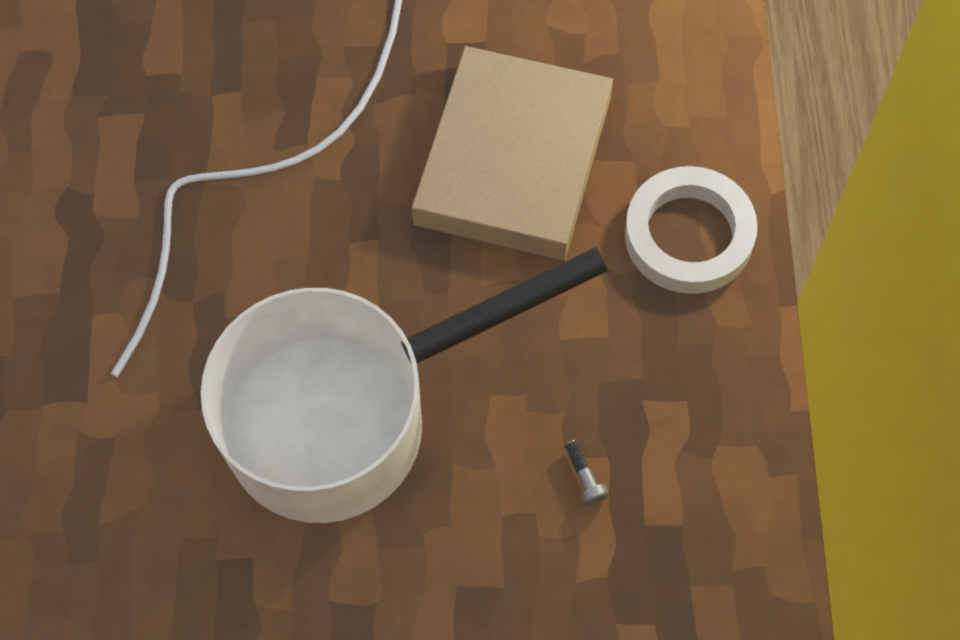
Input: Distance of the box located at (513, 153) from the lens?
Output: 1.34 m
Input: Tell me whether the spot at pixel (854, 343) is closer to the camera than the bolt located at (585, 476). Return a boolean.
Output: false
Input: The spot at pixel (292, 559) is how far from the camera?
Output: 1.23 m
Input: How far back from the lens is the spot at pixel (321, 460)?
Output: 1.26 m
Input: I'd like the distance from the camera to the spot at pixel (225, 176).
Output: 1.37 m
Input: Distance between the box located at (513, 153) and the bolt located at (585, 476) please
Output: 0.30 m
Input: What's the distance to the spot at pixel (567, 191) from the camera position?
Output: 1.33 m
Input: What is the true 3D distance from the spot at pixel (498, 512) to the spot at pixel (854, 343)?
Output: 0.81 m
